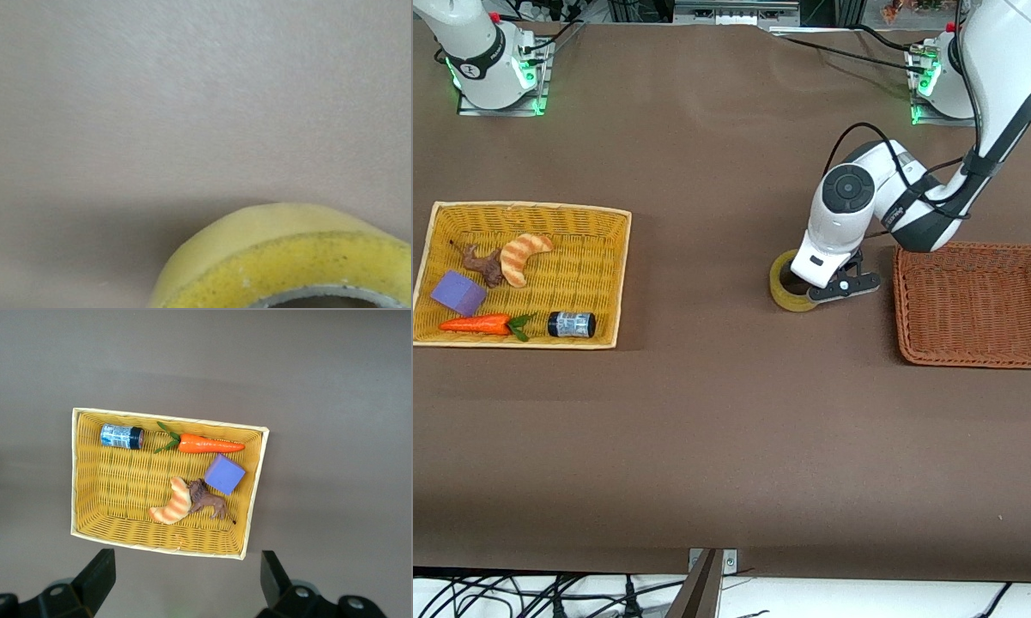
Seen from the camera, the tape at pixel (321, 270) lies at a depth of 110 millimeters.
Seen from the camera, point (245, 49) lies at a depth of 173 millimeters.
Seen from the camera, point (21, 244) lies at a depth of 179 millimeters.
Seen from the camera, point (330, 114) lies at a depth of 173 millimeters.
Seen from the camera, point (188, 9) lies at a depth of 173 millimeters.
